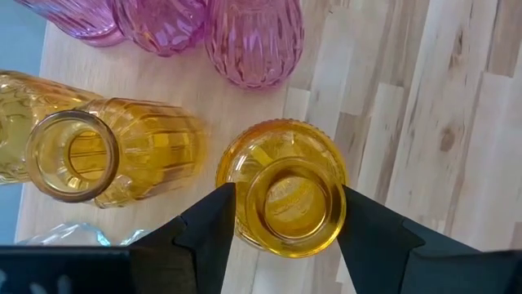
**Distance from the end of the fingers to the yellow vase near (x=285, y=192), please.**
about 0.5 inches

